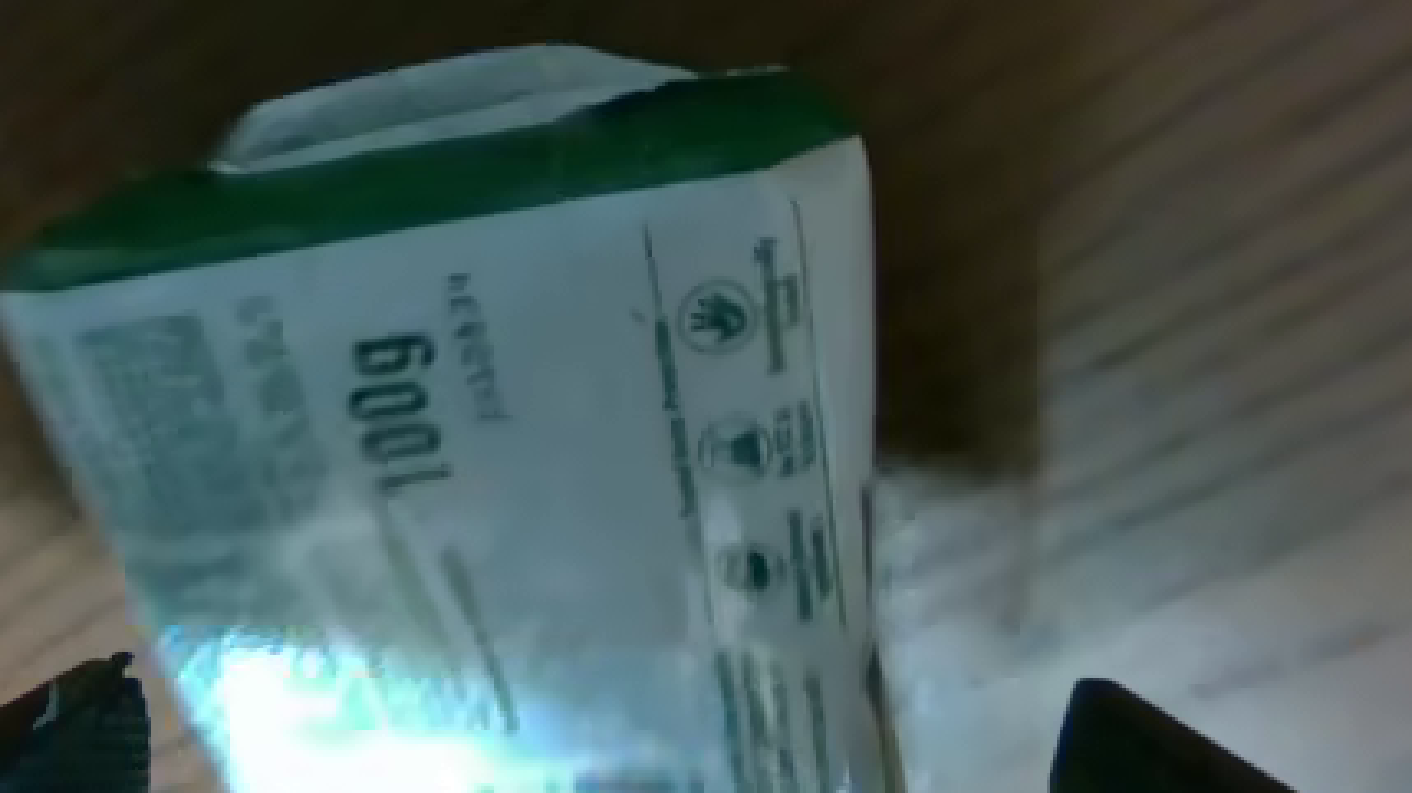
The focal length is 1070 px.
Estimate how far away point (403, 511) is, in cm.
7.0
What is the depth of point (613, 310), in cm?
6.4
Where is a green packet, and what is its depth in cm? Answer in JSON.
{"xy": [442, 353], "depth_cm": 6.6}
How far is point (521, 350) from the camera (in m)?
0.065
